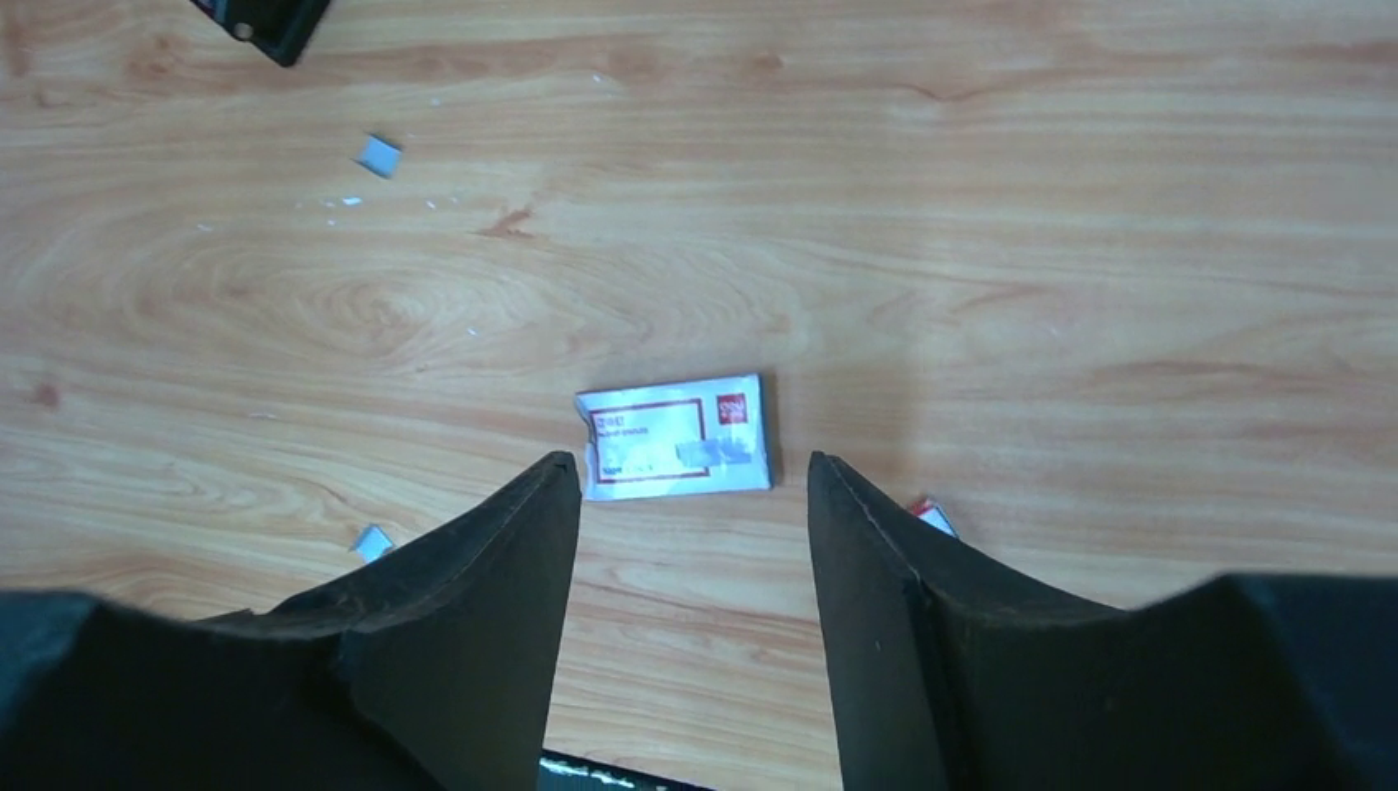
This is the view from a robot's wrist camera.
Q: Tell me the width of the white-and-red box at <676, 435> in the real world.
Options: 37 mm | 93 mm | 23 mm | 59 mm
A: 37 mm
